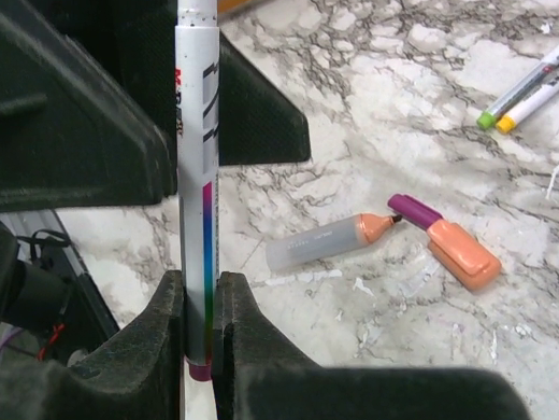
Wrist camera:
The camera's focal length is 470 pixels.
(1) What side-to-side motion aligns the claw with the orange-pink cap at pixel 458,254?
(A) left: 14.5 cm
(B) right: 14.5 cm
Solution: B
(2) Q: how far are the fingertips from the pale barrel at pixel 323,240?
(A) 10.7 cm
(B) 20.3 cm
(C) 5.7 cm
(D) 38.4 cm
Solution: B
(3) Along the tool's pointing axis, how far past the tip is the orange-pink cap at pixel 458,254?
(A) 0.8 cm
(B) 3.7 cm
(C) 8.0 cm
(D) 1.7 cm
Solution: C
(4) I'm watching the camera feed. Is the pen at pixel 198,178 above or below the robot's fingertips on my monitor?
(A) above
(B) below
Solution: A
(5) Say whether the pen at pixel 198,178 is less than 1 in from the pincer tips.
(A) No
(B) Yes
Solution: A
